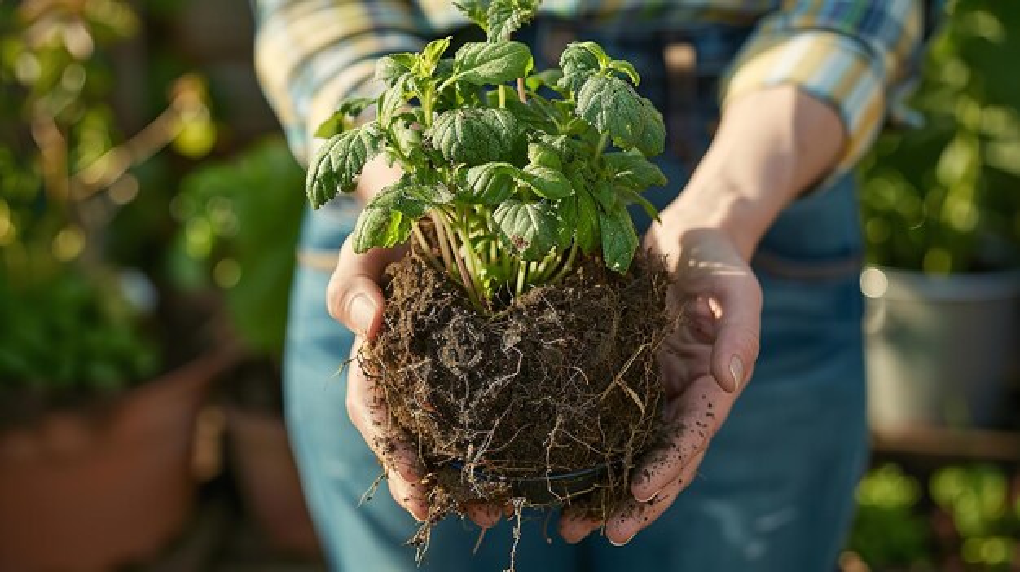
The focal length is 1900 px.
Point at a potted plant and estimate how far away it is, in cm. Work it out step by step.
Position in the image: (255, 313)
Edge pixels: (232, 157), (281, 551)
Span in pixels = √((281 - 232)² + (551 - 157)²) = 397 px
Physical span ≈ 35.9 cm
Distance = focal length × physical span / span in pixels = 1900 × 35.9 / 397 = 171.8 cm
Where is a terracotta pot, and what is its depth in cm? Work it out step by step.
Position in the image: (269, 479)
Edge pixels: (237, 406), (300, 554)
Span in pixels = √((300 - 237)² + (554 - 406)²) = 161 px
Physical span ≈ 15.0 cm
Distance = focal length × physical span / span in pixels = 1900 × 15.0 / 161 = 177.0 cm
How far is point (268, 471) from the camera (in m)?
1.768
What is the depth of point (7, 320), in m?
1.616
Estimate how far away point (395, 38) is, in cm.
113.3
